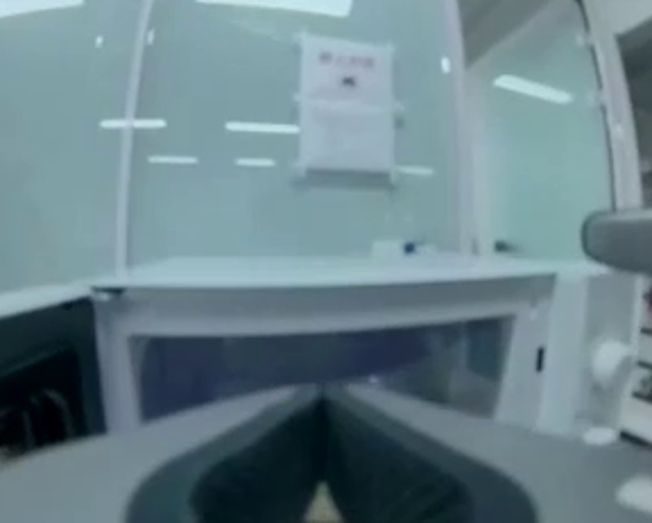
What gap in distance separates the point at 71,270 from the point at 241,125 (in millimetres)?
692

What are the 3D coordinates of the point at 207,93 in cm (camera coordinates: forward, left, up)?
(93.8, 36.7, 51.2)

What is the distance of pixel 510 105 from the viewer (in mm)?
1243

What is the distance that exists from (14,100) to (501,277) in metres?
1.405

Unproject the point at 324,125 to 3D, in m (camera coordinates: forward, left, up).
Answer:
(1.008, 0.002, 0.422)

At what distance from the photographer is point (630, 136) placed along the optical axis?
129.2 centimetres

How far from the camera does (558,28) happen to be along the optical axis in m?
1.273

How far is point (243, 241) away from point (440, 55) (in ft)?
3.145

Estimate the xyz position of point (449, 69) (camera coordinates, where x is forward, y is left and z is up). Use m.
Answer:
(1.082, -0.454, 0.687)

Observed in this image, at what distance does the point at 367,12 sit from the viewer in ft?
3.324

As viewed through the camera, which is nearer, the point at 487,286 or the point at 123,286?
the point at 123,286

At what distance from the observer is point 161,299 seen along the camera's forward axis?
0.627 ft

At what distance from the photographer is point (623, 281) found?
237 mm

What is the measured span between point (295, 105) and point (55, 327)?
1.003 m

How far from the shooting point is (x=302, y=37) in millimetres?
975

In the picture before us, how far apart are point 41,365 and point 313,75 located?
108.0cm

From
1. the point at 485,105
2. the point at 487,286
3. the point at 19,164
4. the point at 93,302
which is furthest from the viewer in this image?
the point at 485,105

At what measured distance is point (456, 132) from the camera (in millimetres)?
1093

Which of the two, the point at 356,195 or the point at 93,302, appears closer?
the point at 93,302

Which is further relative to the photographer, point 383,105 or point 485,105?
point 485,105

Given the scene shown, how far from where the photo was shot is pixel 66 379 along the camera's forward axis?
0.142 meters

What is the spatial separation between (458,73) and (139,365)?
1291mm

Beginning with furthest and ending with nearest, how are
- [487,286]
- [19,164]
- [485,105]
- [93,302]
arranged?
[485,105]
[19,164]
[487,286]
[93,302]
